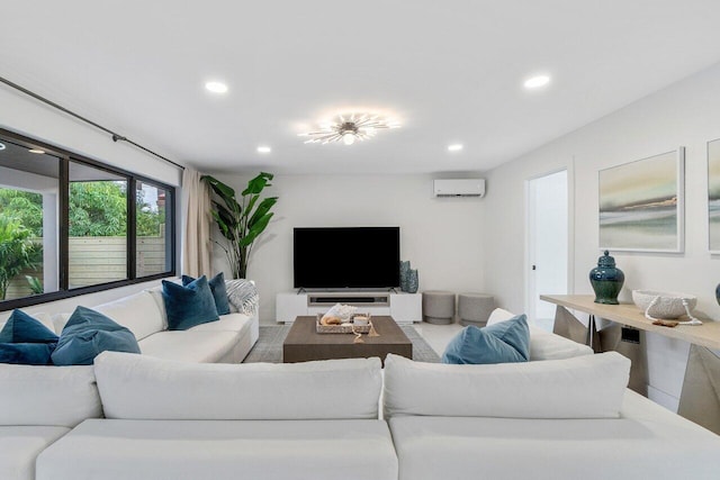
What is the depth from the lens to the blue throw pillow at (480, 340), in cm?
139.1
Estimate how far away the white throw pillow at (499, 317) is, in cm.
194.9
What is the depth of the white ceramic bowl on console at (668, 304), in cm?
206.2
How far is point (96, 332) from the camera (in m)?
1.467
